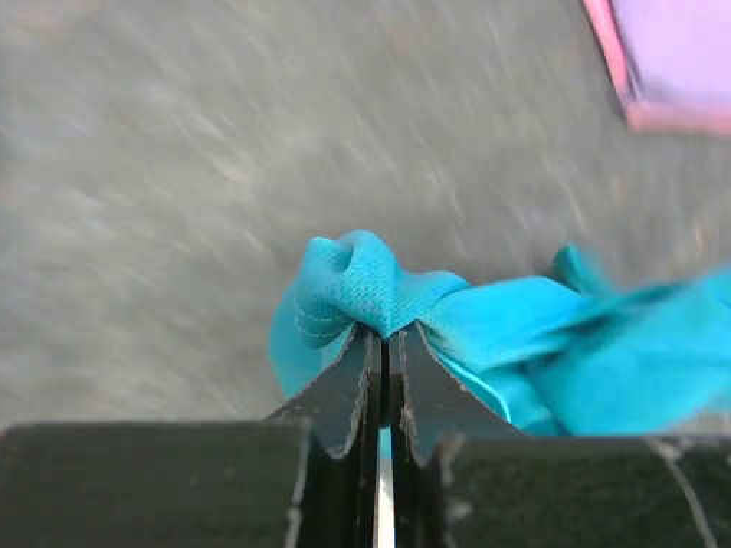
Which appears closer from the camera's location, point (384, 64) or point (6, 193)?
point (6, 193)

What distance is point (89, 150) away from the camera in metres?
0.476

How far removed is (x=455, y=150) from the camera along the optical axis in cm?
57.5

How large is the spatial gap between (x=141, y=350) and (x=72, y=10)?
0.322m

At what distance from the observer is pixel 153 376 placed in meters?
0.434

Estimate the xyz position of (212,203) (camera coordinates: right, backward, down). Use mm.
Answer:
(-131, -489, -61)

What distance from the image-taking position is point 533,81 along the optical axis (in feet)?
2.085

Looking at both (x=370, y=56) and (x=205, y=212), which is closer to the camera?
(x=205, y=212)

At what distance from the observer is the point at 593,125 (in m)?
0.638

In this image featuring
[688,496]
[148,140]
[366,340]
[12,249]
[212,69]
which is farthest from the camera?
[212,69]

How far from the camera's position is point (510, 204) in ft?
1.871

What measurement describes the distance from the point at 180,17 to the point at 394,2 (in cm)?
23.3

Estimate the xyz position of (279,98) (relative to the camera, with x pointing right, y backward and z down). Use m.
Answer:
(-0.082, -0.540, -0.169)

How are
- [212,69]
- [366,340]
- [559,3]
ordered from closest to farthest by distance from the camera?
[366,340] < [212,69] < [559,3]

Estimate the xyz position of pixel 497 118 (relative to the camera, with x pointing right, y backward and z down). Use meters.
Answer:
(0.144, -0.603, -0.170)

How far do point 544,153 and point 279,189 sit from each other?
295mm

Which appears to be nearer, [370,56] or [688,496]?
[688,496]

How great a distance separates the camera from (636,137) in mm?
650

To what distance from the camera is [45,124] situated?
474 mm

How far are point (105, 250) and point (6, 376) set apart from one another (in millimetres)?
111

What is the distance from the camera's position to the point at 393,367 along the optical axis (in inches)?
4.03

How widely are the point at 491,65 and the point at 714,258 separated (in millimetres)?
338

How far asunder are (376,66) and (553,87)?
0.217 meters
